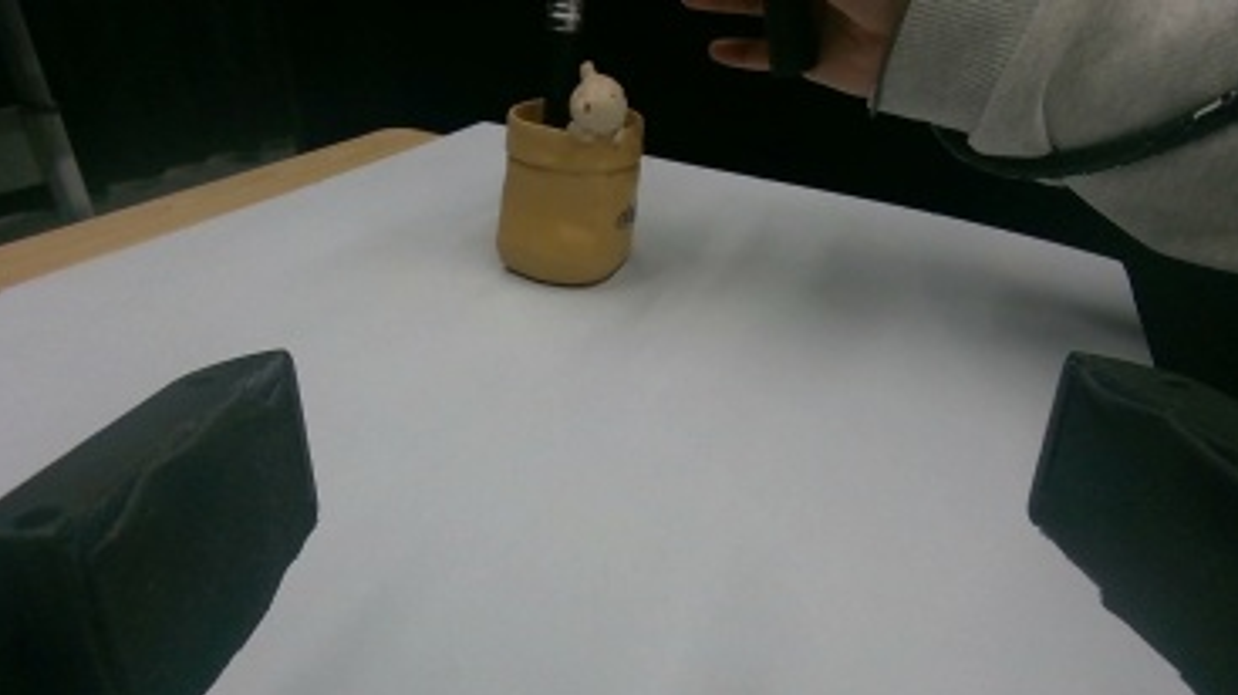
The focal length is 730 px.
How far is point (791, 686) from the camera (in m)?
0.198
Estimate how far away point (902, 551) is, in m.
0.245
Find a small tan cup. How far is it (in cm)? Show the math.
Position in the image: (575, 177)
Opposite edges: (559, 281), (574, 137)
Size in pixels = √((574 − 559)² + (281 − 137)²) = 145 px
True size ≈ 7.2 cm
Depth = focal length × true size / size in pixels = 730 × 7.2 / 145 = 36.2 cm
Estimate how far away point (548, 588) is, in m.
0.220
